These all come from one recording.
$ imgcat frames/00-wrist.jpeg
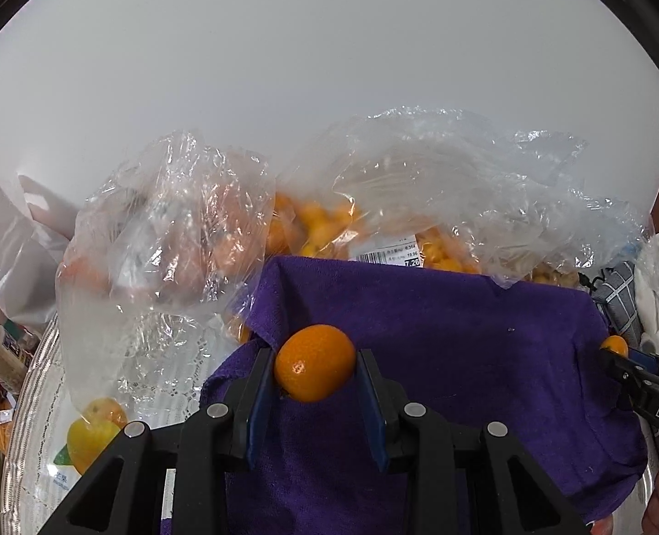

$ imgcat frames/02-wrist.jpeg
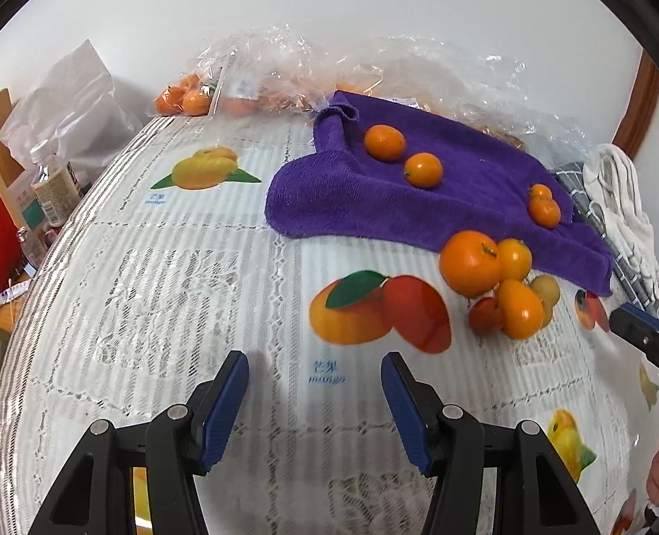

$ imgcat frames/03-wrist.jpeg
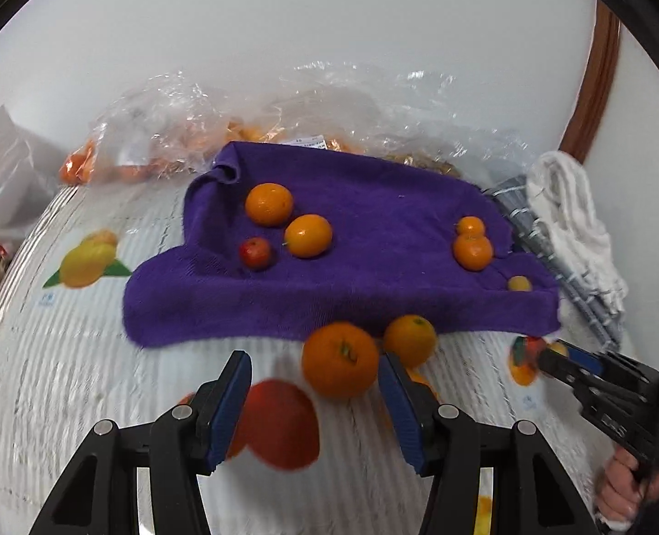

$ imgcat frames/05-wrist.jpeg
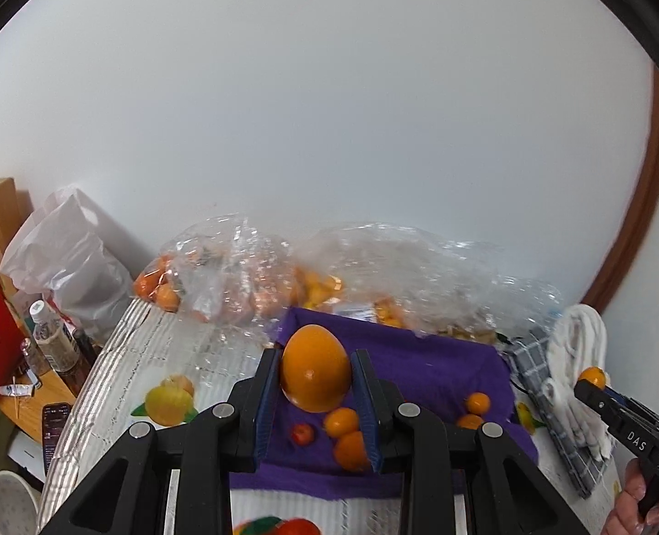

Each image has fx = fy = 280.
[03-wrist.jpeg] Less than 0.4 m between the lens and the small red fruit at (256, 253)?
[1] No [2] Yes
[2]
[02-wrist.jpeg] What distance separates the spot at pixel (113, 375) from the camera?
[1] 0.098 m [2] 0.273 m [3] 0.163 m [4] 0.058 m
[1]
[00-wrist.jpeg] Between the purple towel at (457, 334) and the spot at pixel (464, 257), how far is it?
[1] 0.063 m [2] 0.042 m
[1]
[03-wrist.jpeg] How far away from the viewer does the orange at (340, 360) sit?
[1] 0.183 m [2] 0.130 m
[2]
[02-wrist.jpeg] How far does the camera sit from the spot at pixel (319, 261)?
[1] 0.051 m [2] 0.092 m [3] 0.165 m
[3]
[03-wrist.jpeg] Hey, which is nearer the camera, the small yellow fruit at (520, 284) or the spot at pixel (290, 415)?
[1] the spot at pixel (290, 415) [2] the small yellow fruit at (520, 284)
[1]
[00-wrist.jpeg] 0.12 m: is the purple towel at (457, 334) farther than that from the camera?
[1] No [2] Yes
[2]
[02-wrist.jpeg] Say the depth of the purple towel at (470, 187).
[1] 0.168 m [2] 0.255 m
[2]
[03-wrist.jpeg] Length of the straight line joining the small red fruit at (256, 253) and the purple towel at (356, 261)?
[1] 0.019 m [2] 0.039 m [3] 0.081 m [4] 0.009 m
[3]
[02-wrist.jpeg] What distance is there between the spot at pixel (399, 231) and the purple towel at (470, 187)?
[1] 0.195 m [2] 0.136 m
[2]
